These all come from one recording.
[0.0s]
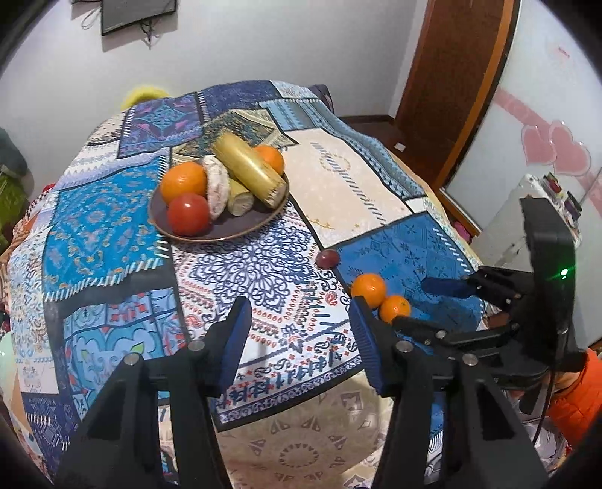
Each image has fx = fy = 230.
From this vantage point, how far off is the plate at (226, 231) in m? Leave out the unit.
0.259
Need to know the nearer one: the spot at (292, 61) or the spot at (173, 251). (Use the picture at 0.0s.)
spot at (173, 251)
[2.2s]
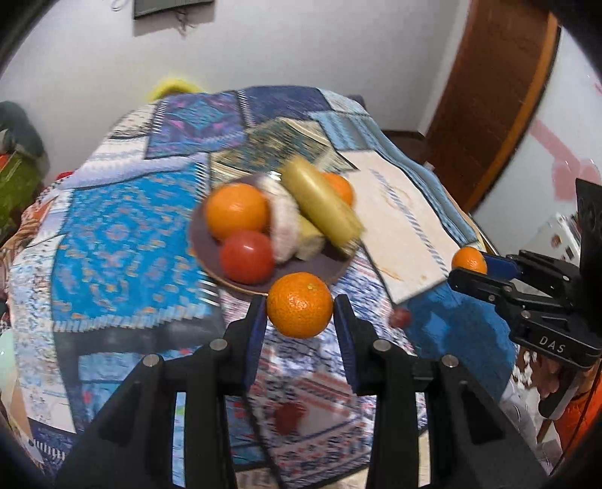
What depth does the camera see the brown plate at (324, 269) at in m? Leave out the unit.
0.233
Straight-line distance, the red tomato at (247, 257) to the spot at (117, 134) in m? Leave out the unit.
0.412
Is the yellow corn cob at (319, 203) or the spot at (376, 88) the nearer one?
yellow corn cob at (319, 203)
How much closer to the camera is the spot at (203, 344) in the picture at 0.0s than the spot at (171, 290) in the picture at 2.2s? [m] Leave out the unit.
0.125
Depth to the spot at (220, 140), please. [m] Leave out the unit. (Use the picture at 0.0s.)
0.250
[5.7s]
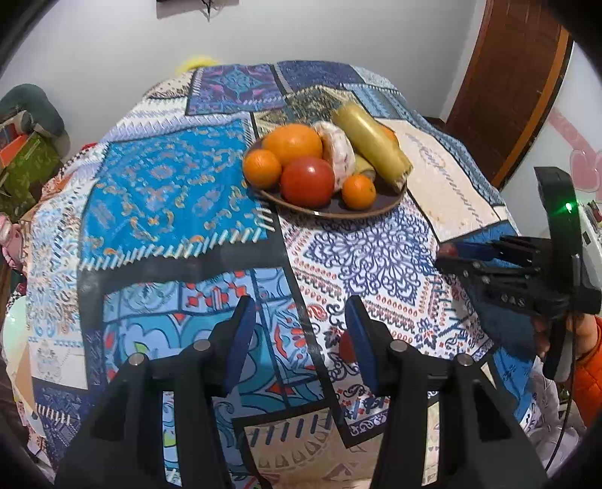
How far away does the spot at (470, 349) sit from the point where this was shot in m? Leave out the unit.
0.155
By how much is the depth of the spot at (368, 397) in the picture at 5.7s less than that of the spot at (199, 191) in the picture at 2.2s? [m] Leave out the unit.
0.162
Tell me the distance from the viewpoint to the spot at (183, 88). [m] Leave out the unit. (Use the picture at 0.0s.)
0.958
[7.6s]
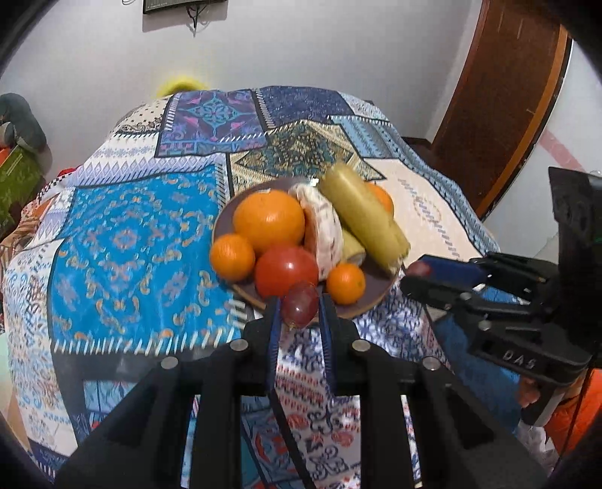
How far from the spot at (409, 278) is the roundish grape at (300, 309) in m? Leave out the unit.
0.077
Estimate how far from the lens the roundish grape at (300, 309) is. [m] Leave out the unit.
0.115
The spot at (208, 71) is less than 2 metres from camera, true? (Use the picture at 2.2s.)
yes
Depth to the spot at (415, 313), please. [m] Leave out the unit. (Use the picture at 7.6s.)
0.208
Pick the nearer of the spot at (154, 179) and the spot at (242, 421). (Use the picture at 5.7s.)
spot at (242, 421)
